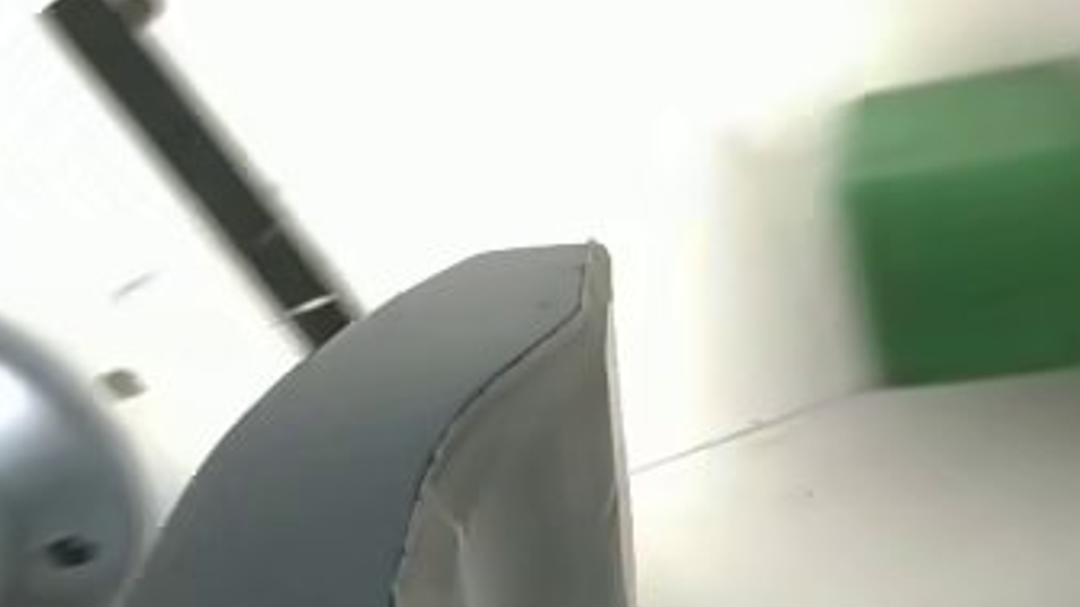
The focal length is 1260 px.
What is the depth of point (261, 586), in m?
0.08
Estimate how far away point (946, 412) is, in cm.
26.0
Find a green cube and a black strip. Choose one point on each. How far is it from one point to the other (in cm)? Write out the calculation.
Green cube: at (975, 181), depth ≈ 19.4 cm
Black strip: at (303, 293), depth ≈ 28.1 cm
Offset in the image plane ≈ 12.5 cm
Depth offset = 28.1 − 19.4 = 8.7 cm
Straight-line distance = √(offset in the image plane² + depth offset²) = √(12.5² + 8.7²) = 15.2 cm
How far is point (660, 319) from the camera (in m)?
0.26
